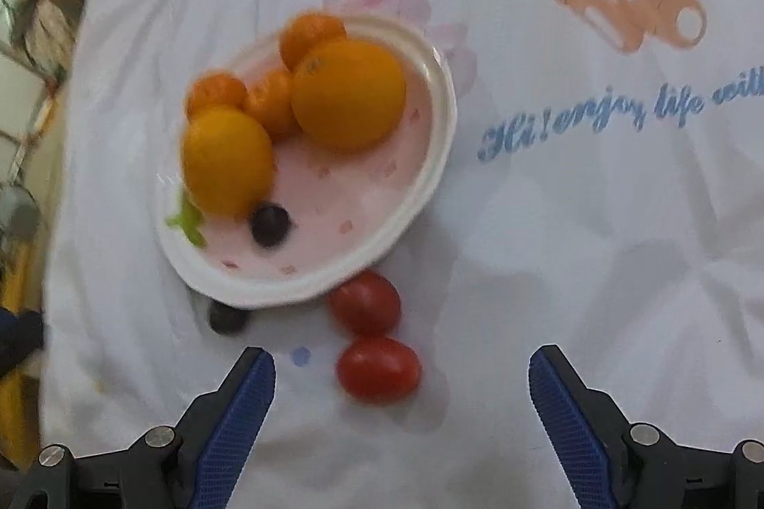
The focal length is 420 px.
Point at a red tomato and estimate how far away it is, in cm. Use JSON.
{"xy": [375, 369], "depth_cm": 17.0}
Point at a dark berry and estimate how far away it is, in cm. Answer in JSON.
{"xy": [270, 223], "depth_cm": 21.9}
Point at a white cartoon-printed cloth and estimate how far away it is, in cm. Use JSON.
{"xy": [700, 183], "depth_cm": 16.2}
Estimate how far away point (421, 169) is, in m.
0.198
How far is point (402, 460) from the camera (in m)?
0.169
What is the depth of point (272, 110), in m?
0.229
